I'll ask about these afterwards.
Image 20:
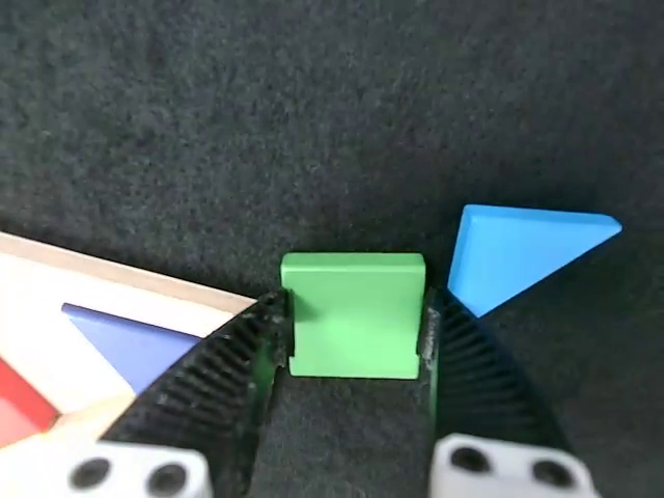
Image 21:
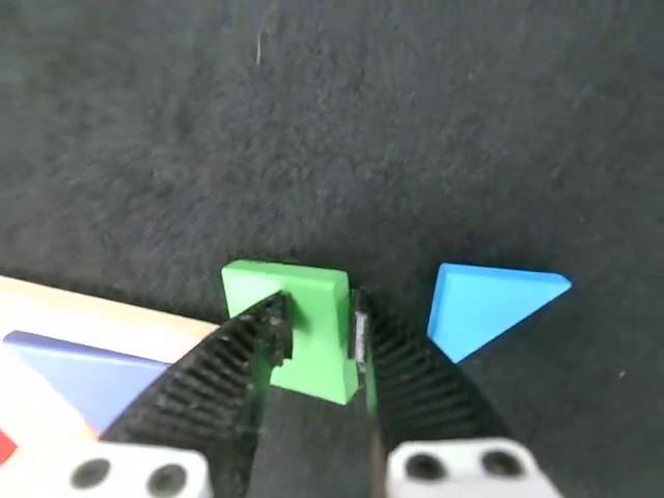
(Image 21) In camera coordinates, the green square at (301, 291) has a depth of 5 inches.
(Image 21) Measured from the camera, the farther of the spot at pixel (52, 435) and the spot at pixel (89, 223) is the spot at pixel (52, 435).
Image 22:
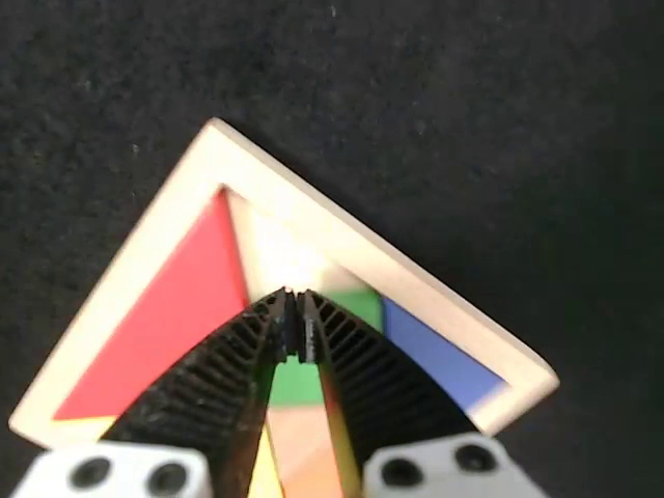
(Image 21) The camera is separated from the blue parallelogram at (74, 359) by 5 inches.
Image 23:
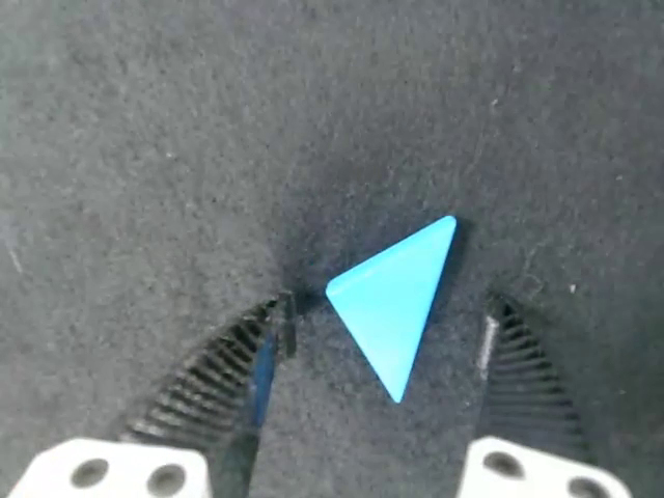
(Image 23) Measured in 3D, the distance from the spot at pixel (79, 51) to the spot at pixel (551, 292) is 5 inches.
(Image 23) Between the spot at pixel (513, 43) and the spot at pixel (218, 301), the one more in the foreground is the spot at pixel (513, 43).
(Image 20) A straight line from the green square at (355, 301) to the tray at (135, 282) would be 2 inches long.
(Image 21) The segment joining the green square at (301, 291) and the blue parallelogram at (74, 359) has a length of 3 inches.
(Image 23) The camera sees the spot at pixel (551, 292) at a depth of 4 inches.
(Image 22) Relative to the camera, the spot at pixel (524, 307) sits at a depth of 6 inches.
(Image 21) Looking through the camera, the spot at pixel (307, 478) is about 6 inches away.
